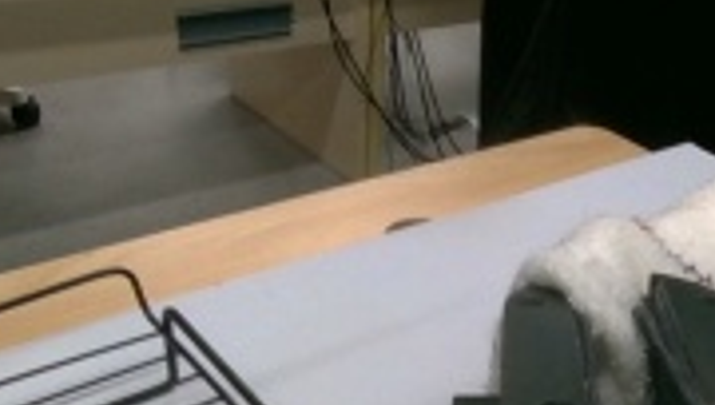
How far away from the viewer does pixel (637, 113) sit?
1.67m or so.
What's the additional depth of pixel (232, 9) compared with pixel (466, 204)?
0.99m.
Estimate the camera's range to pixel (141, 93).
Its depth is about 2.30m.
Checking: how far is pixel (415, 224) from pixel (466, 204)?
That's roughly 0.08m.
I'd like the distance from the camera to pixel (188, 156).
Maybe 2.01m.
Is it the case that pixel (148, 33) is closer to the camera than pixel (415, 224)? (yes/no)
no
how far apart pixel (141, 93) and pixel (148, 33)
That's roughly 0.78m.
